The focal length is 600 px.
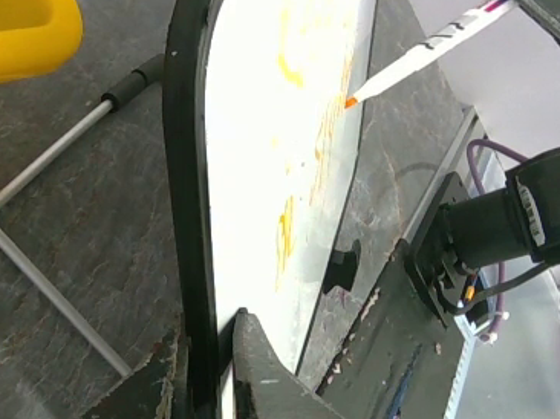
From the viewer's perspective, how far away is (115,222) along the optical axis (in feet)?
0.861

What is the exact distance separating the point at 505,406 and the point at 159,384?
0.548 metres

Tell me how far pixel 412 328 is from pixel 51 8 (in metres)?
0.358

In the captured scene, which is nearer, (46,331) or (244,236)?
(244,236)

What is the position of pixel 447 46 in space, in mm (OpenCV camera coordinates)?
(74, -72, 280)

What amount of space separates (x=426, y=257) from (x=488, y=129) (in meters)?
0.374

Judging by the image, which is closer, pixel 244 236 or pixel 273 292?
pixel 244 236

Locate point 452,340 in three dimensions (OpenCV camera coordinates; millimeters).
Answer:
(143, 110, 512)

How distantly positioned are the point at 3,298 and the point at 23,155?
0.061m

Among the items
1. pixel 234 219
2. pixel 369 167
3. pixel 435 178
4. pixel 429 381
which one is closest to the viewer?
pixel 234 219

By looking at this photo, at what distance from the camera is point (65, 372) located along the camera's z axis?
21.7 cm

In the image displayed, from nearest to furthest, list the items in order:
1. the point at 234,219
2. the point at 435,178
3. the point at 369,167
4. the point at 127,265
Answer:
the point at 234,219, the point at 127,265, the point at 369,167, the point at 435,178

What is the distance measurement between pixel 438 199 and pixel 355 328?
9.16 inches

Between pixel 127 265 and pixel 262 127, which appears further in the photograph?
pixel 127 265

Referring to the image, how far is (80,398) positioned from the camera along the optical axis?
0.715 feet

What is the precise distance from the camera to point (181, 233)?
10.9cm

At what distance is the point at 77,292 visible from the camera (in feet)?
0.767

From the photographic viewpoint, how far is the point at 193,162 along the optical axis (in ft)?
0.321

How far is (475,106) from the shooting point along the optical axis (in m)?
0.814

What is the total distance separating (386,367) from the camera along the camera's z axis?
0.414 m

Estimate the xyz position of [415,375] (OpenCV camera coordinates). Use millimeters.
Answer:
(98, 121, 441)

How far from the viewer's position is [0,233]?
0.702 feet

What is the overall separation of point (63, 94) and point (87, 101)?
0.013 m
